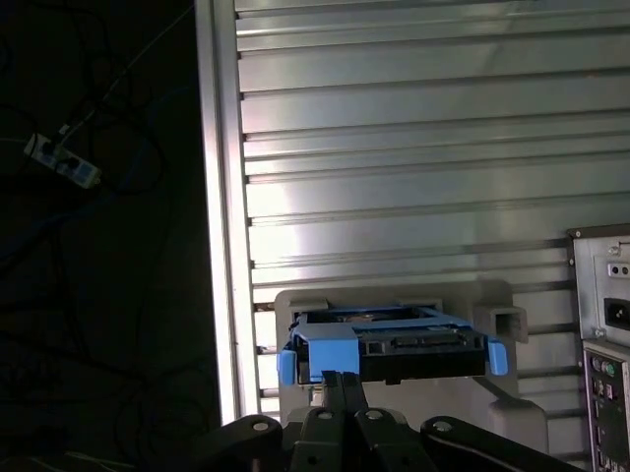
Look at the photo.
Does the camera see the surface at (468, 49) at a greater distance than the surface at (206, 381)? Yes or no?
Answer: no
Report the point-to-point distance between the surface at (533, 141) and the surface at (279, 291). In centimetres, please.
Answer: Around 28.0 cm.
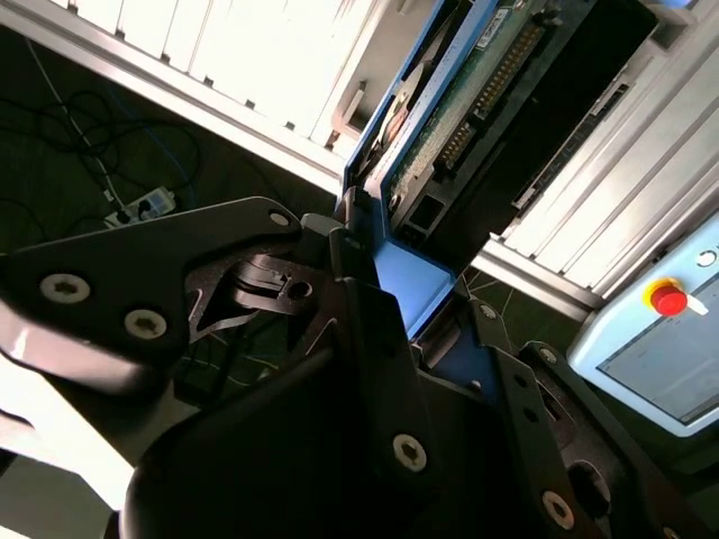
Does the camera see the surface at (676, 274) at a greater distance than the surface at (554, 344)? Yes or no?
Answer: no
Report the point-to-point distance between the surface at (310, 436) and the surface at (645, 98). In centimetres, please.
Answer: Around 44.7 cm.
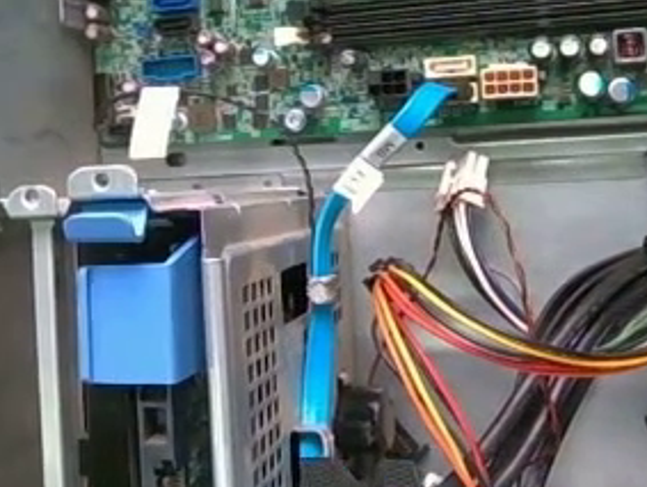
Does the camera see the surface at (12, 8) at a greater distance than the surface at (62, 218)? Yes or no?
Answer: yes
Report the point-to-point distance between the surface at (62, 218) and the surface at (12, 8). In centimetres, please.
Answer: Around 13.0 cm.
